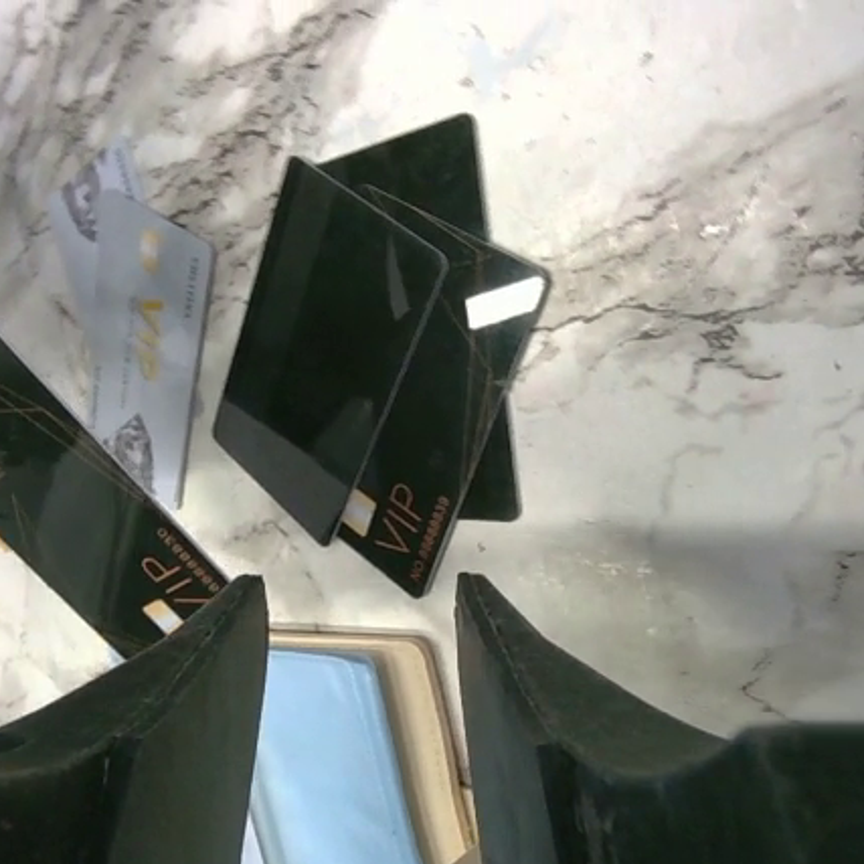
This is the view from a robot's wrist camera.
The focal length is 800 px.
- Does the TCP fall short of the black card near (69, 510) after 1.3 centimetres along its heading? Yes or no?
= yes
- Would you say the black card near (69, 510) is left or right of the gripper?
= left
